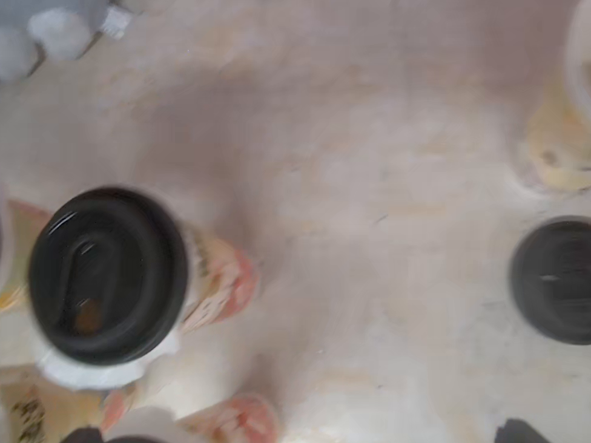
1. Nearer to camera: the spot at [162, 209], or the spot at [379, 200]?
The spot at [162, 209], by the look of it.
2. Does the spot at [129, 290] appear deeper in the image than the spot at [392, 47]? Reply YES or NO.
NO.
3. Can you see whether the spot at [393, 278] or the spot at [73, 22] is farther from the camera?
Looks like the spot at [73, 22].
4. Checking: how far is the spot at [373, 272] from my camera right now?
The depth is 361 mm.
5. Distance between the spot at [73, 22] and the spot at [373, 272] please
Close to 391 mm.
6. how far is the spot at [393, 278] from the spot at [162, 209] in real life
About 216 mm.
